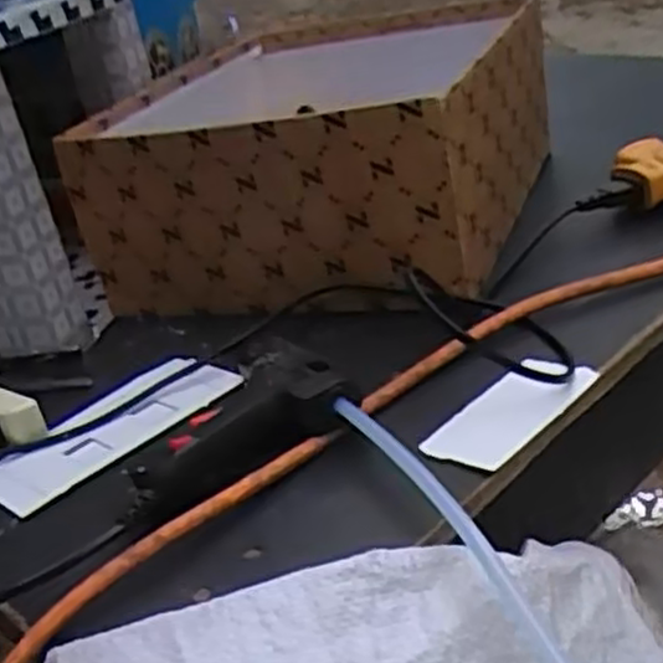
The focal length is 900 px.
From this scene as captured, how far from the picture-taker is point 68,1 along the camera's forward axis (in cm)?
56.9

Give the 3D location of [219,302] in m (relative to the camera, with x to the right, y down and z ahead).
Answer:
(-0.068, -0.017, 0.556)

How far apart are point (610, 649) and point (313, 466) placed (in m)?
0.146

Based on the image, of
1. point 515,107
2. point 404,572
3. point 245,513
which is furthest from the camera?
point 515,107

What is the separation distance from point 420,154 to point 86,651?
0.284 m

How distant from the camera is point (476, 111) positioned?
50.4 centimetres

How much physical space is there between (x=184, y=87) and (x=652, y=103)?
442 mm

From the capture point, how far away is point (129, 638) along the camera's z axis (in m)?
0.317

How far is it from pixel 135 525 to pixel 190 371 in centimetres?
13.7

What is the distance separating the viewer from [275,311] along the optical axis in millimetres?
535

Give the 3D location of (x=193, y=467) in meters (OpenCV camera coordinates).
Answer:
(-0.059, 0.059, 0.386)

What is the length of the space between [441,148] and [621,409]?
0.198 metres

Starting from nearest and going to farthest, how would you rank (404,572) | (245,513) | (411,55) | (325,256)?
(404,572) < (245,513) < (325,256) < (411,55)

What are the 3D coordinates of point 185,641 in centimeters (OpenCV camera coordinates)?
(-5.1, 10.8, 30.8)

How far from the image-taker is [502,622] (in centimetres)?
32.2

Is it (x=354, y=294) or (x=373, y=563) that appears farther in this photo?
(x=354, y=294)

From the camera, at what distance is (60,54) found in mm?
637

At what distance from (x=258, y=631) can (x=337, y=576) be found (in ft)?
0.113

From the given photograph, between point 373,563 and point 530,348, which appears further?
point 530,348

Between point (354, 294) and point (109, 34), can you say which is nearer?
point (354, 294)

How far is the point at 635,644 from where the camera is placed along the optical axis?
0.352 metres

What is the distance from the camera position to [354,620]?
31.4 cm

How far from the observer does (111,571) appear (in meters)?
0.344
